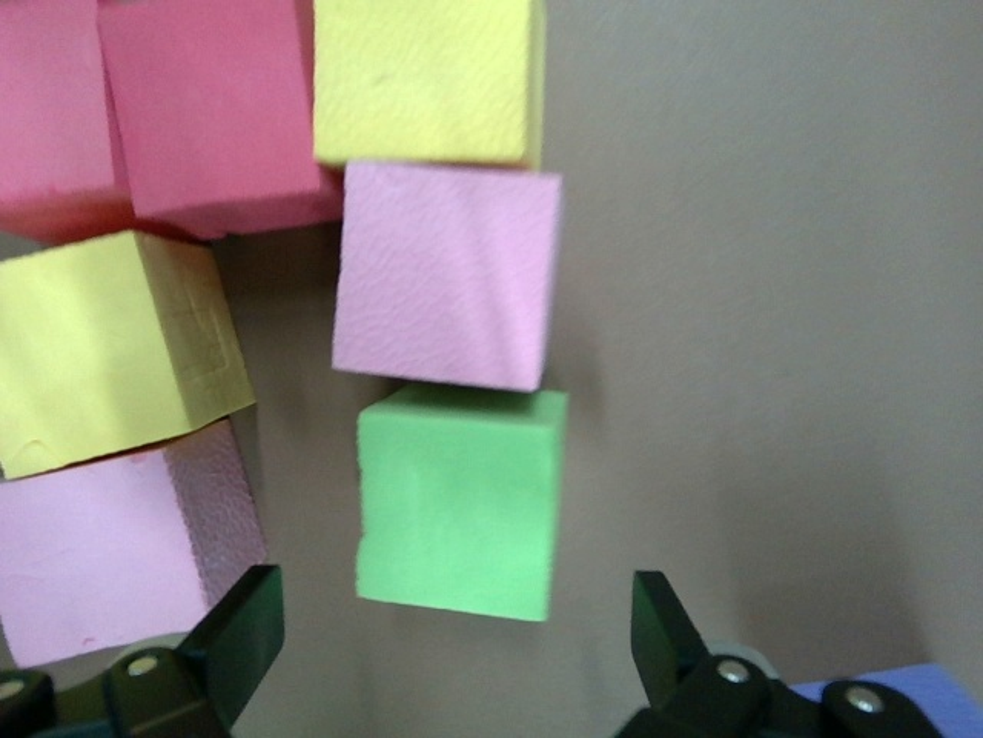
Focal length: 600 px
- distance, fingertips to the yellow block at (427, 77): 14.1 centimeters.
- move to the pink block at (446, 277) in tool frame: Left: 0.4 centimeters, up: 8.9 centimeters, forward: 1.0 centimeters.
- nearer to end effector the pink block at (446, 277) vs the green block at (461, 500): The green block.
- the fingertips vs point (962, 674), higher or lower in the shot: Higher.
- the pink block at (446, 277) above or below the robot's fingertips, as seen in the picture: Above.
